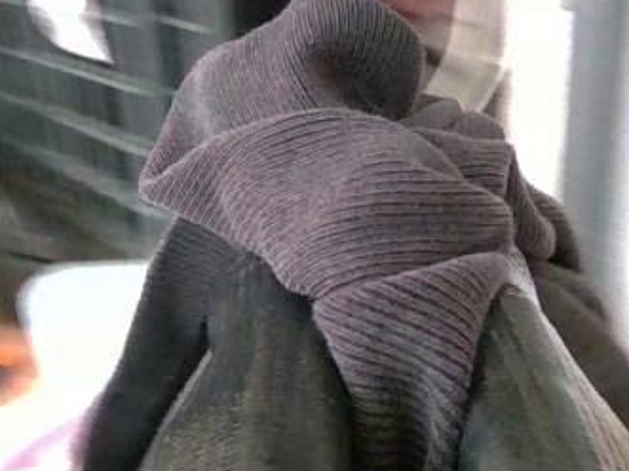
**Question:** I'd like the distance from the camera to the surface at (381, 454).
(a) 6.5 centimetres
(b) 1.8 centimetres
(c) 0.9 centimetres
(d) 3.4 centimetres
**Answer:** a

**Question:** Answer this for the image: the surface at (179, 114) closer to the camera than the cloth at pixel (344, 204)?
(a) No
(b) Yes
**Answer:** a

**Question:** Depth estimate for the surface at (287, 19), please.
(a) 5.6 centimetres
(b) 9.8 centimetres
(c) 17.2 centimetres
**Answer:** b

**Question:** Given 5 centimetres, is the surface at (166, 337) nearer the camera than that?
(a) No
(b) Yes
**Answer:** a

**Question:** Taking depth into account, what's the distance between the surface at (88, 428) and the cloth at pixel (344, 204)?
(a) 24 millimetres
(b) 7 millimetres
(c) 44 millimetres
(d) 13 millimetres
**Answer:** c

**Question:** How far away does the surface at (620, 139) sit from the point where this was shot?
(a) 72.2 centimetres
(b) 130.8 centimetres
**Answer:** a

